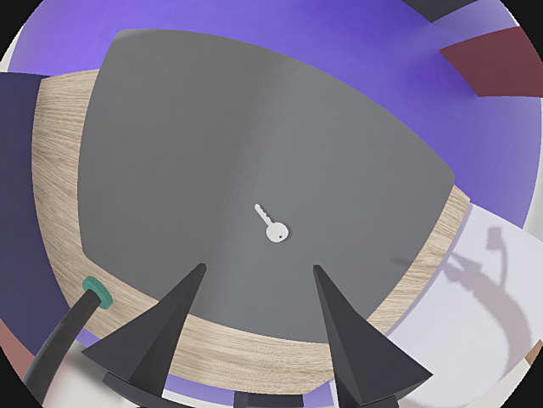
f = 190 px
Question: What's the distance from my viewpoint to the key at pixel (273, 227), in millimeters? Return JSON.
Answer: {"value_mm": 233}

Question: What's the distance from my viewpoint to the point at (81, 148), in millimeters? Return JSON.
Answer: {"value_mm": 189}

Question: What's the distance from my viewpoint to the point at (345, 250), in millimeters? Return JSON.
Answer: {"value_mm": 251}

Question: What's the distance from my viewpoint to the point at (404, 113), in millimeters? Return JSON.
Answer: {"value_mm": 730}

Question: What's the distance from my viewpoint to the point at (400, 64), in millimeters? Return JSON.
Answer: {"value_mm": 641}

